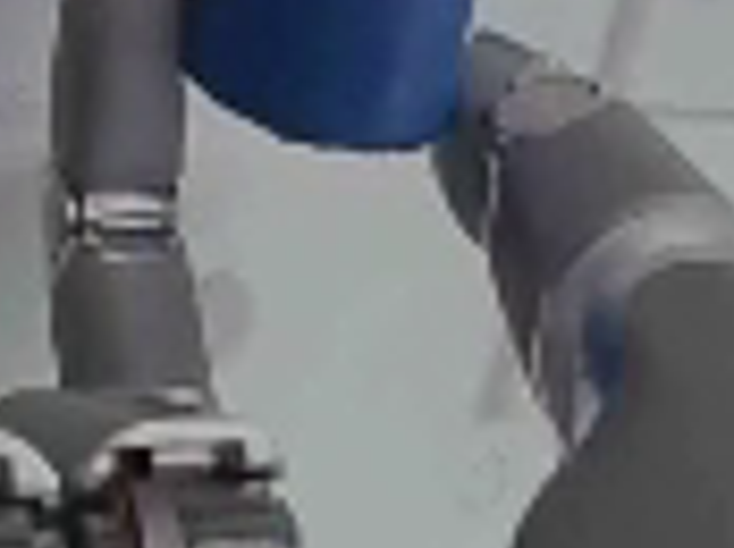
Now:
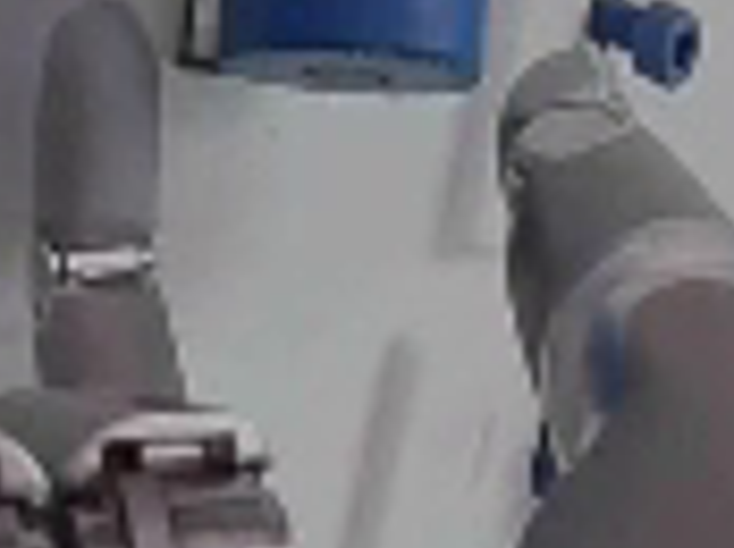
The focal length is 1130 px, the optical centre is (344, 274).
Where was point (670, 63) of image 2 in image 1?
out of view
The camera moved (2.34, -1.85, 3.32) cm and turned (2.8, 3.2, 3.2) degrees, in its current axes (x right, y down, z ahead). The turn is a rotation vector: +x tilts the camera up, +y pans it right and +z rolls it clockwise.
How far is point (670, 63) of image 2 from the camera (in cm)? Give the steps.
Same point in image 1: out of view, so can't triangulate
Estimated depth ≈ 20.0 cm
